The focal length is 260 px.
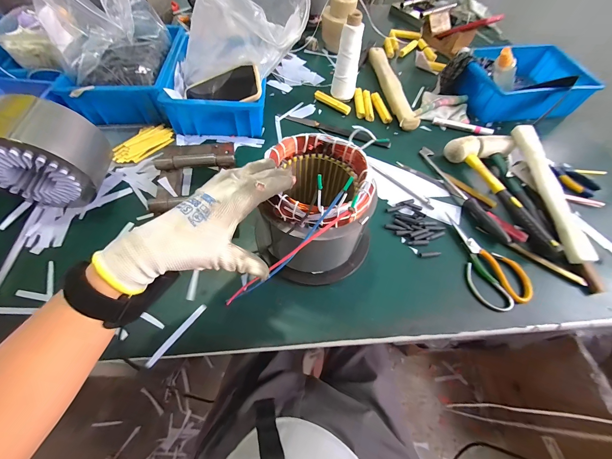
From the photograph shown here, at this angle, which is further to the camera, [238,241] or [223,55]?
[223,55]

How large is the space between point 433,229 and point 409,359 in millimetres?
834

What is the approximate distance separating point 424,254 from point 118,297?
1.427ft

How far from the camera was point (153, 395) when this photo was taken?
0.96m

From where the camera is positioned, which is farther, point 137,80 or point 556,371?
point 556,371

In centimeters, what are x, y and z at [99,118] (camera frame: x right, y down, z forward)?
(-43.9, -23.5, 55.5)

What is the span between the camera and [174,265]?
0.24 meters

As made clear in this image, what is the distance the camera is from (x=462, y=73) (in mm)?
677

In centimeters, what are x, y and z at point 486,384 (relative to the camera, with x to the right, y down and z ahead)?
(72.5, 62.1, 104.9)

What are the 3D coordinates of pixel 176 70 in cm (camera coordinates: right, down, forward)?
(-27.7, -34.1, 56.0)

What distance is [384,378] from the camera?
1.608 feet

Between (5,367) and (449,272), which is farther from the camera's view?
(449,272)

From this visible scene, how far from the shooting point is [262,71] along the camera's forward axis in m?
0.53

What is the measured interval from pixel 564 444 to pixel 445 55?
1.60 m

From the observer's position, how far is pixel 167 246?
22.7 cm

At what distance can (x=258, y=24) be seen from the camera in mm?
423

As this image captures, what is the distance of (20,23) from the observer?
1.789ft

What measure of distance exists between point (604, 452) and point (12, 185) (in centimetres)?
183.1

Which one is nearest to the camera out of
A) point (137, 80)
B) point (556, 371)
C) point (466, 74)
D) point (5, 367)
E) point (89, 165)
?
point (5, 367)

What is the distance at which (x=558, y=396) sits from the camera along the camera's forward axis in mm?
764

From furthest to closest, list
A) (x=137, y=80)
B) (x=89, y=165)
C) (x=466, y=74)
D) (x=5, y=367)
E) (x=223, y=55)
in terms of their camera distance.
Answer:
1. (x=466, y=74)
2. (x=223, y=55)
3. (x=137, y=80)
4. (x=89, y=165)
5. (x=5, y=367)

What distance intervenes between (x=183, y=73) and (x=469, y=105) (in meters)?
0.70

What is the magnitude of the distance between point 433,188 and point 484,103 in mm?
307
